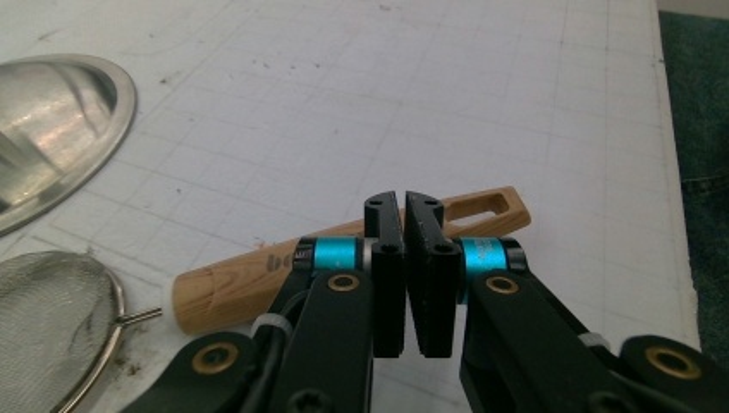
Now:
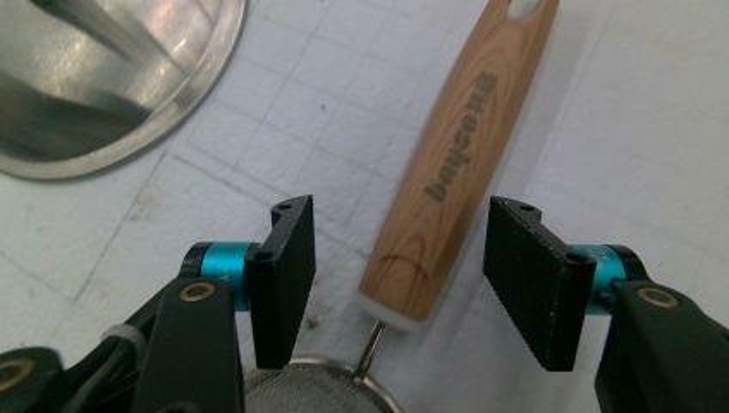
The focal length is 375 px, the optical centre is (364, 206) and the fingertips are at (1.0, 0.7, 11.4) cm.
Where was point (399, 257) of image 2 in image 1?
[211, 275]
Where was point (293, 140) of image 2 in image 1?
[148, 216]
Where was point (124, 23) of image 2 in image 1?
[15, 139]
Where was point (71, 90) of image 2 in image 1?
out of view
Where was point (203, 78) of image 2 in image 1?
[74, 176]
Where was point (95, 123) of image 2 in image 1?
out of view
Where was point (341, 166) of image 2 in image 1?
[186, 232]
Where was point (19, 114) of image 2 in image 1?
out of view
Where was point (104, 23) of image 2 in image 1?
out of view
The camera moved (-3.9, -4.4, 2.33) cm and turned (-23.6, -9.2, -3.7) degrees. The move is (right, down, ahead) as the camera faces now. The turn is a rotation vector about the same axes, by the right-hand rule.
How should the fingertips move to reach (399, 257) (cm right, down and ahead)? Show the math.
In image 1: (211, 275)
Lens distortion: small
With the camera's turn undone = (211, 275) rotated by (23.6, 9.2, 3.7) degrees = (277, 111)
Disparity in y = 111 - 257 = -146 px
Pixels from centre = 111 - 206 = -95 px
Depth = (focal length * move down - pixels from centre * move ahead) / disparity = (375 * (-4.4) - (-95) * 2.33) / (-146) = (-1650 - (-221.35)) / (-146) = -1428.65 / (-146) = 9.8 cm
Right of the camera = (x - centre x) * depth / focal length = (399 - 364) * 9.8 / 375 = 0.9 cm
Down from the camera = (y - centre y) * depth / focal length = (257 - 206) * 9.8 / 375 = 1.3 cm
From the fingertips = (right, down, depth) - fingertips = (0.9, 1.3, 9.8) - (1.0, 0.7, 11.4) = (-0.1, 0.6, -1.6) cm
Between the fingers? yes
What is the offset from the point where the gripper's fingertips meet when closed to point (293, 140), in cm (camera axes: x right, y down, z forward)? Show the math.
In image 1: (148, 216)
Lens distortion: small
With the camera's turn undone = (148, 216) rotated by (23.6, 9.2, 3.7) degrees = (213, 47)
Disparity in y = 47 - 140 = -93 px
Pixels from centre = 47 - 206 = -159 px
Depth = (focal length * move down - pixels from centre * move ahead) / disparity = (375 * (-4.4) - (-159) * 2.33) / (-93) = (-1650 - (-370.47)) / (-93) = -1279.53 / (-93) = 13.8 cm
Right of the camera = (x - centre x) * depth / focal length = (293 - 364) * 13.8 / 375 = -2.6 cm
Down from the camera = (y - centre y) * depth / focal length = (140 - 206) * 13.8 / 375 = -2.4 cm
From the fingertips = (right, down, depth) - fingertips = (-2.6, -2.4, 13.8) - (1.0, 0.7, 11.4) = (-3.6, -3.1, 2.4) cm
Between the fingers? no
